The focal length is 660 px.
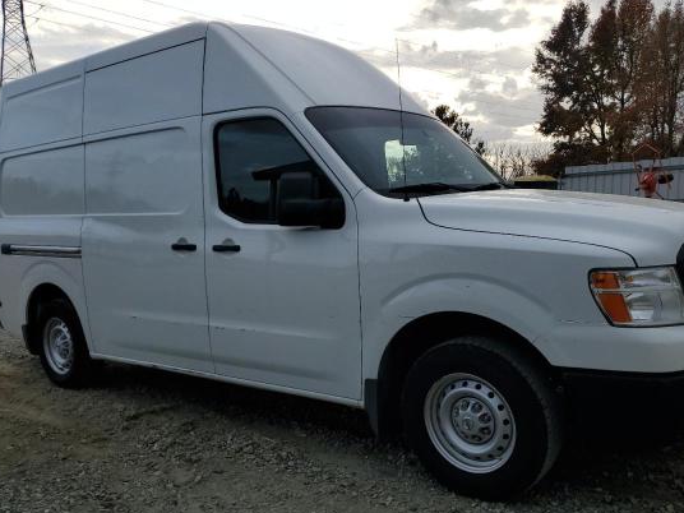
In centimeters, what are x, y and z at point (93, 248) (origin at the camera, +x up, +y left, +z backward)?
(6, 191, -519)

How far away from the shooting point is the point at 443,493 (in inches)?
134

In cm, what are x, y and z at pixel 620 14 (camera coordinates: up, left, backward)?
(1348, -1556, -3686)

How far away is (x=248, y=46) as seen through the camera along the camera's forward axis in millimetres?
4246

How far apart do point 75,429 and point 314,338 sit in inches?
83.4

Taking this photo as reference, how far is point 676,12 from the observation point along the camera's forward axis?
3188 cm

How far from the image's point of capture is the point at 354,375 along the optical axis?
3.67m

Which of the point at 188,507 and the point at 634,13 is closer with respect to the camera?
the point at 188,507

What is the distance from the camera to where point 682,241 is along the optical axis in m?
2.89

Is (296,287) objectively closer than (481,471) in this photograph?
No

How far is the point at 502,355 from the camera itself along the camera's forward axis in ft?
10.1

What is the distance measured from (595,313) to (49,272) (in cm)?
461

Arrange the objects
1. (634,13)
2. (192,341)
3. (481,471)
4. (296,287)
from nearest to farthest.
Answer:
1. (481,471)
2. (296,287)
3. (192,341)
4. (634,13)

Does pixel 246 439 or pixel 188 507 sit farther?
pixel 246 439

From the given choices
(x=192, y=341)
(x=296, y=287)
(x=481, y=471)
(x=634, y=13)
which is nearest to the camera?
(x=481, y=471)

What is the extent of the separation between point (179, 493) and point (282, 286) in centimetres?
127

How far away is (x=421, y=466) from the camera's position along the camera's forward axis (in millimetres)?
3749

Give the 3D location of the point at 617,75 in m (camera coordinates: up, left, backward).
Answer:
(10.10, -15.39, -36.90)

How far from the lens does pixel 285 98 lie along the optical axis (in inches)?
157

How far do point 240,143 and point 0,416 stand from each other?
2834mm

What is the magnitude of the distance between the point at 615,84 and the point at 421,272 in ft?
125

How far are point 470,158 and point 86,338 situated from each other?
342cm

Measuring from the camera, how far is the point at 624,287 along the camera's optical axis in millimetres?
2771
